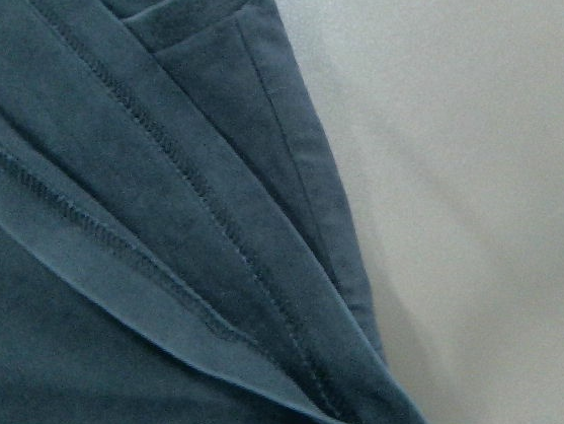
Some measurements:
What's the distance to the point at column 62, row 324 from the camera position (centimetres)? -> about 16.4 cm
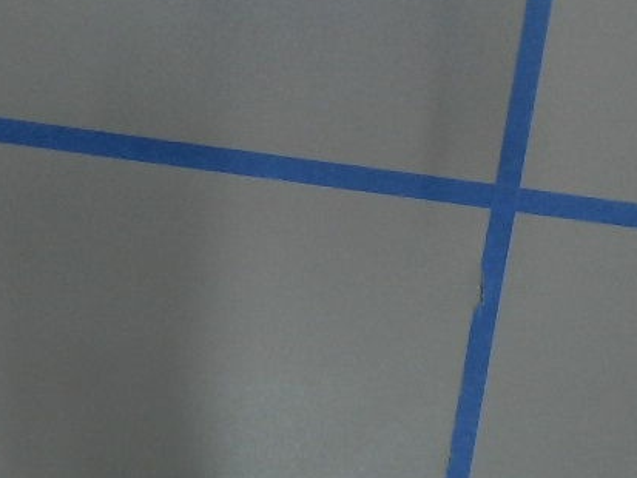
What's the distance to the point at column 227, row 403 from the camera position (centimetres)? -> about 29.7 cm
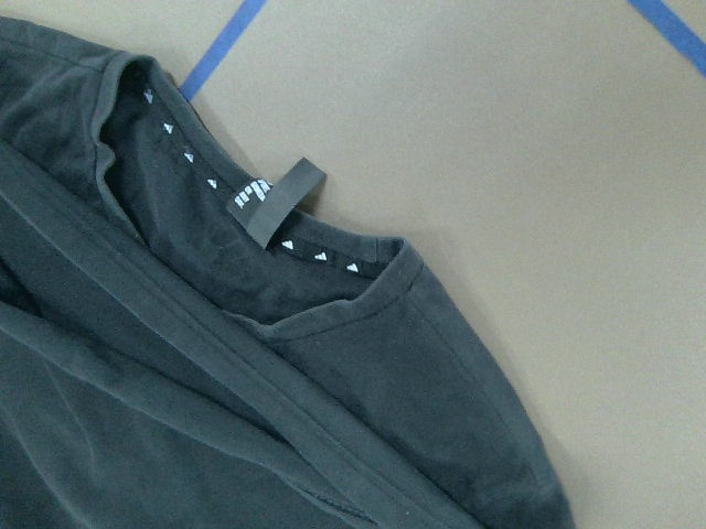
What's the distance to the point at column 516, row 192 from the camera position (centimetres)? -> about 26.1 cm
